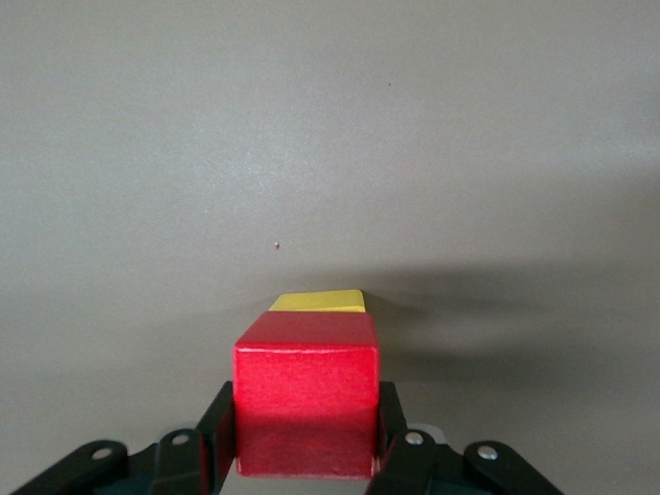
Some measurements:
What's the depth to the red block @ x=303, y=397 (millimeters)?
138 mm
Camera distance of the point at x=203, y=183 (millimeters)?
234 mm
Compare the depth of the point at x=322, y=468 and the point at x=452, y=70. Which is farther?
the point at x=452, y=70
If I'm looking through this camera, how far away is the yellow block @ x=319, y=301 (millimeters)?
217 mm
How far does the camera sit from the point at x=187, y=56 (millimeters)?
226 mm
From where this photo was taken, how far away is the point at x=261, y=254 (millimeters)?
239 mm
